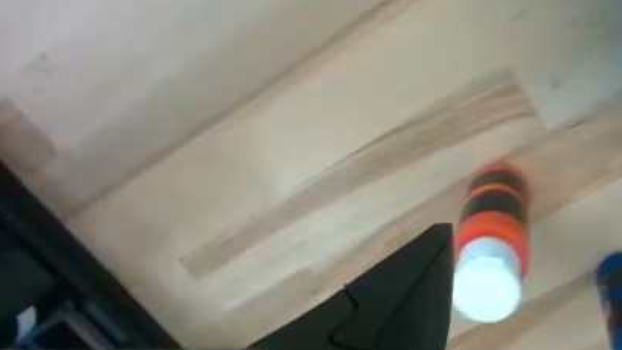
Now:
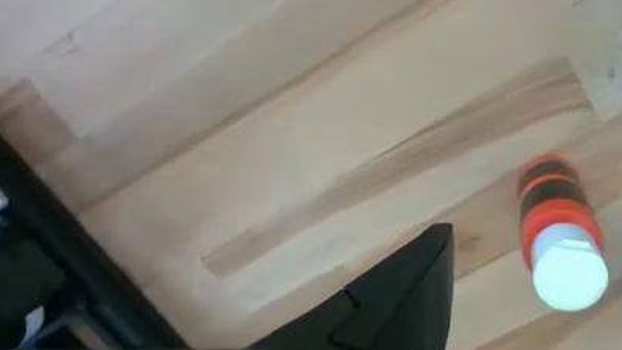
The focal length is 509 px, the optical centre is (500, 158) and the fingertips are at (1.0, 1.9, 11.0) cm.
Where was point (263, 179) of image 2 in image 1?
[232, 187]
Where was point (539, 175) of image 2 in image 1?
[482, 184]
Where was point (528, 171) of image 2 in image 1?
[477, 179]
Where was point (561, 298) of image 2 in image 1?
[475, 313]
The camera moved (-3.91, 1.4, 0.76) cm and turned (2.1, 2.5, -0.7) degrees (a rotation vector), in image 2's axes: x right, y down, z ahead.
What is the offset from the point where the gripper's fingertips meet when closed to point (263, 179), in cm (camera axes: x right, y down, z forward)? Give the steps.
Same point in image 1: (232, 187)
Lens distortion: small
Without the rotation = (232, 187) rotated by (-2.1, -2.5, 0.7) degrees = (202, 203)
Parallax in x = 202 − 263 = -61 px
Pixels from centre = 202 − 500 = -298 px
Depth = (focal length × move right − pixels from centre × move ahead) ÷ parallax = (509 × (-3.91) − (-298) × 0.76) ÷ (-61) = (-1990.19 − (-226.48)) ÷ (-61) = -1763.71 ÷ (-61) = 28.9 cm
Right of the camera = (x − centre x) × depth ÷ focal length = (263 − 500) × 28.9 ÷ 509 = -13.5 cm
Down from the camera = (y − centre y) × depth ÷ focal length = (179 − 158) × 28.9 ÷ 509 = 1.2 cm
From the fingertips = (right, down, depth) − fingertips = (-13.5, 1.2, 28.9) − (1.0, 1.9, 11.0) = (-14.5, -0.7, 17.9) cm
Would the fingertips close on that exact spot? no
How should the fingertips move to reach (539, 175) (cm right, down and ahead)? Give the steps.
Same point in image 1: (482, 184)
Lens distortion: small
Without the rotation = (482, 184) rotated by (-2.1, -2.5, 0.7) degrees = (459, 202)
Parallax in x = 459 − 539 = -80 px
Pixels from centre = 459 − 500 = -41 px
Depth = (focal length × move right − pixels from centre × move ahead) ÷ parallax = (509 × (-3.91) − (-41) × 0.76) ÷ (-80) = (-1990.19 − (-31.16)) ÷ (-80) = -1959.03 ÷ (-80) = 24.5 cm
Right of the camera = (x − centre x) × depth ÷ focal length = (539 − 500) × 24.5 ÷ 509 = 1.9 cm
Down from the camera = (y − centre y) × depth ÷ focal length = (175 − 158) × 24.5 ÷ 509 = 0.8 cm
From the fingertips = (right, down, depth) − fingertips = (1.9, 0.8, 24.5) − (1.0, 1.9, 11.0) = (0.9, -1.1, 13.5) cm
Would the fingertips close on that exact spot? no
